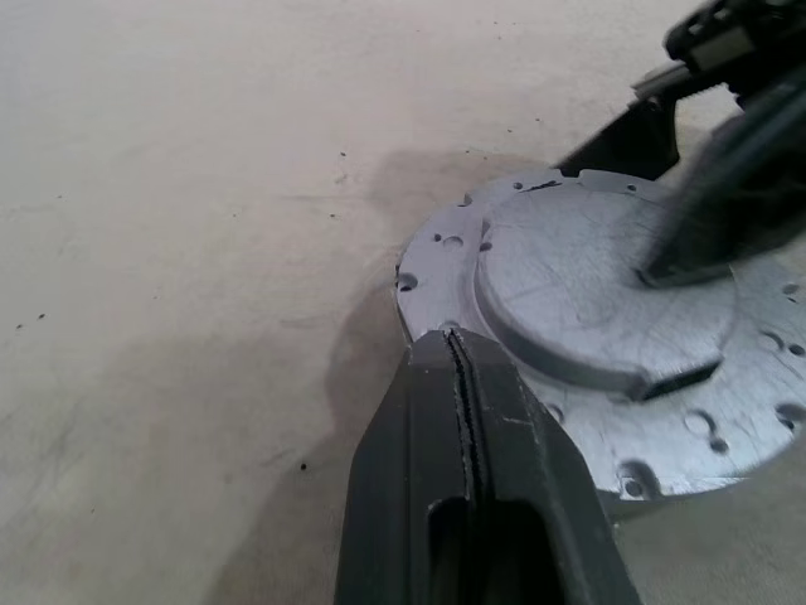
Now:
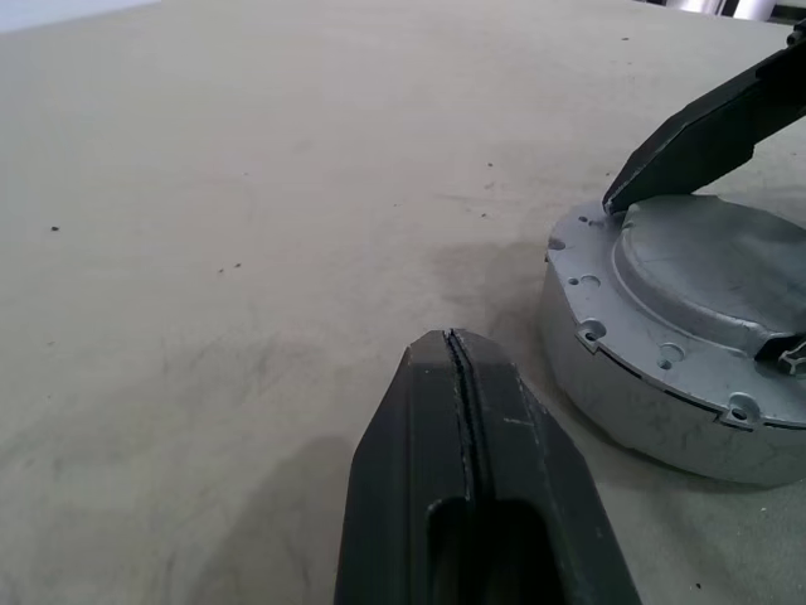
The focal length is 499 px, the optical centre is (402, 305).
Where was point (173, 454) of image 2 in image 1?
out of view
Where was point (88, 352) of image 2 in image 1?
out of view
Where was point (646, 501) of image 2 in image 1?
hidden
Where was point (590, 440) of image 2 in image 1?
hidden
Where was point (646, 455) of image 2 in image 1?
hidden
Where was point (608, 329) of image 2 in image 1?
hidden
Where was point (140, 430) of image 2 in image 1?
out of view
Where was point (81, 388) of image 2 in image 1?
out of view
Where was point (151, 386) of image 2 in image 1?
out of view
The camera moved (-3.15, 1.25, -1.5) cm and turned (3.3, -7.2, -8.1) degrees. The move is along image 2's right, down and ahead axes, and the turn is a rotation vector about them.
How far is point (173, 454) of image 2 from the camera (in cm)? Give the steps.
In image 1: out of view, so can't triangulate
Depth ≈ 12.0 cm
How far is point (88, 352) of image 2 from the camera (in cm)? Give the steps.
In image 1: out of view, so can't triangulate
Depth ≈ 14.4 cm
